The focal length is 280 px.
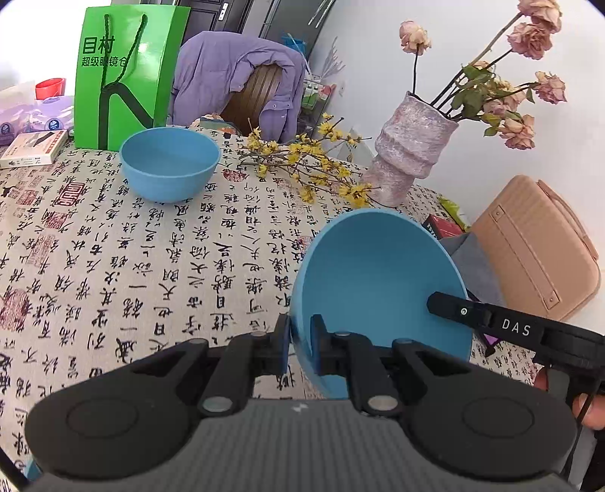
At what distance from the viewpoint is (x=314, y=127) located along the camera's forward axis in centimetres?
194.1

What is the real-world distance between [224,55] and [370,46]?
1013 millimetres

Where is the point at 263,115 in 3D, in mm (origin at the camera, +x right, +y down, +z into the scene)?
(-142, -513, 974)

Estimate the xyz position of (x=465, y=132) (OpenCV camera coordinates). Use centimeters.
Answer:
(53.4, -38.9, 74.5)

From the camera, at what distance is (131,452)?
1.45 inches

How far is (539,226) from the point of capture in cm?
39.6

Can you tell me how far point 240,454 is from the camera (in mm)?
43

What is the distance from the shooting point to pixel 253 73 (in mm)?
894

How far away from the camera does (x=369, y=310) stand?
216 millimetres

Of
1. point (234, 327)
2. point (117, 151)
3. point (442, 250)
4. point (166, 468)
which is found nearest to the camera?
point (166, 468)

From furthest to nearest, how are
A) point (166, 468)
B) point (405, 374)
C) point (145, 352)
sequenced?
point (145, 352) > point (405, 374) > point (166, 468)

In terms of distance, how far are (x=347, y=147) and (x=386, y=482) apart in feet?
5.123

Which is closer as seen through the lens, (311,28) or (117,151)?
(117,151)

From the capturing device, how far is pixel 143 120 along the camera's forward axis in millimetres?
378

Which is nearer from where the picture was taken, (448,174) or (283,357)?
(283,357)

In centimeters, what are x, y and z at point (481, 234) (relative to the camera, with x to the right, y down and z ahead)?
(39.8, -3.9, 53.2)

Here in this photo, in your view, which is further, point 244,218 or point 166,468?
point 244,218

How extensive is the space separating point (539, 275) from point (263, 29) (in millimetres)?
2925

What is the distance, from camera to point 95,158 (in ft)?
1.216

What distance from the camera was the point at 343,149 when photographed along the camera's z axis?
1.491 m

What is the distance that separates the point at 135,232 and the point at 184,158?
15.4 centimetres

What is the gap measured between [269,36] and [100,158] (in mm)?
2628

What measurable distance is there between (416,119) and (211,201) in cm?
38.9
